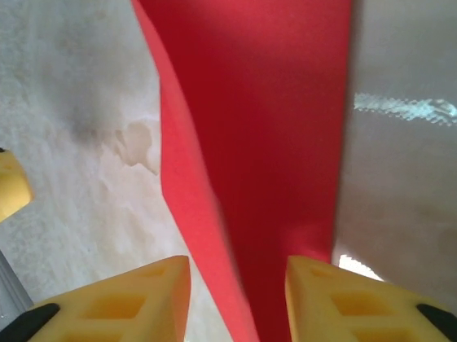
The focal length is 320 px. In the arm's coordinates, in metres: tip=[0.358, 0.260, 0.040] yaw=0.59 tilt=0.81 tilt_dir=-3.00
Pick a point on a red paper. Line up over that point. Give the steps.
Red paper: pixel (247, 34)
Going straight down, the gripper lands at: (289, 243)
Error right in the picture ≈ -0.014 m
Error up in the picture ≈ 0.072 m
Picture right, in the arm's axes = (cos(yaw), sin(yaw)) = (cos(0.59), sin(0.59)) = (0.831, 0.556)
Picture up, in the arm's axes = (-sin(yaw), cos(yaw)) = (-0.556, 0.831)
Move = error right × picture right + error up × picture up = -0.014 × (0.831, 0.556) + 0.072 × (-0.556, 0.831) = (-0.052, 0.052) m
Target = tip + move = (0.358, 0.260) + (-0.052, 0.052) = (0.306, 0.312) m
Distance to move = √((-0.052)² + 0.052²) = 0.074 m
Lined up before moving (within 0.02 m)? 0.074 ≥ 0.02, so no
